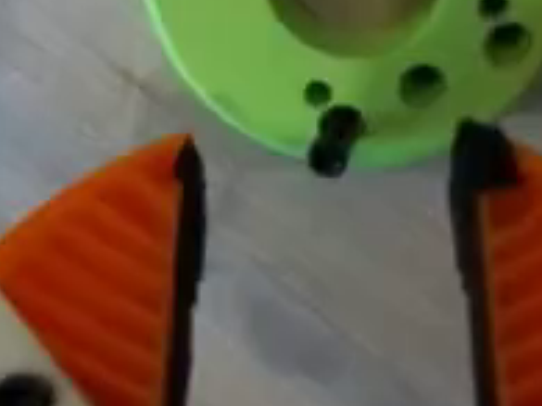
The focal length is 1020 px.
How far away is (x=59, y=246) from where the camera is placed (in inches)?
6.75

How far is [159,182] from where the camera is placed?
0.593 ft

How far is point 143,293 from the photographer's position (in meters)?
0.166

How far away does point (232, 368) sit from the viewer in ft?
0.879

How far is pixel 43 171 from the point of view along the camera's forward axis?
0.822ft

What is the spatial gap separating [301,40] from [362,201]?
0.051 meters

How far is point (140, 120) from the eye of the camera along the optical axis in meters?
0.242

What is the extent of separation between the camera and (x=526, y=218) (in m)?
0.173

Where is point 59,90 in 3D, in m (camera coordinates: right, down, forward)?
(-0.050, -0.027, 0.242)

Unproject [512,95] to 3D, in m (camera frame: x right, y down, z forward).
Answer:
(0.051, -0.023, 0.211)

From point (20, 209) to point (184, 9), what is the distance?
0.077 meters

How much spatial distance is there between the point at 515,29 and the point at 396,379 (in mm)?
99

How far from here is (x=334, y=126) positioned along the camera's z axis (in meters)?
0.211

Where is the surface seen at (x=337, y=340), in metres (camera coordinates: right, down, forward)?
(0.017, 0.035, 0.260)

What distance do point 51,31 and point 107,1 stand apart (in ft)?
0.051

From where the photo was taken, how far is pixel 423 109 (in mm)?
213
